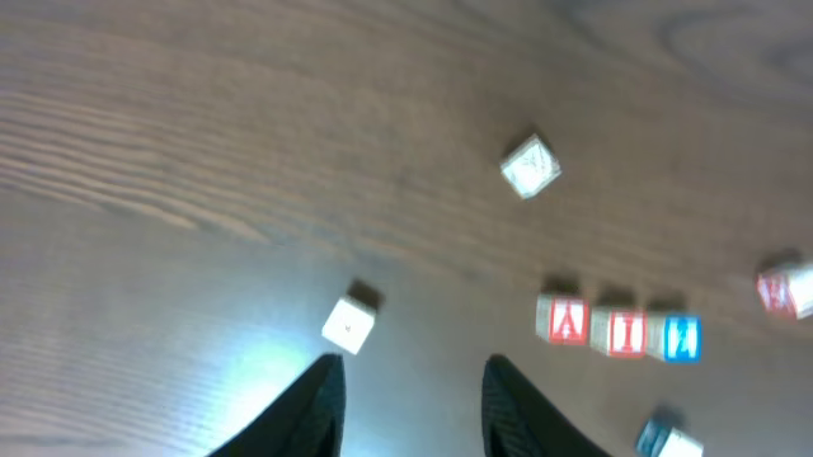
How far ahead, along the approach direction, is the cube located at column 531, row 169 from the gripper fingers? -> 0.241 metres
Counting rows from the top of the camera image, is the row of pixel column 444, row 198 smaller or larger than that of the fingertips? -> smaller
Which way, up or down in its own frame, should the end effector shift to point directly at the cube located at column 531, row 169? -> down
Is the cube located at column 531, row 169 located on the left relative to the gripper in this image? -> no
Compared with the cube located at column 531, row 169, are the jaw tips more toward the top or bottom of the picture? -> bottom
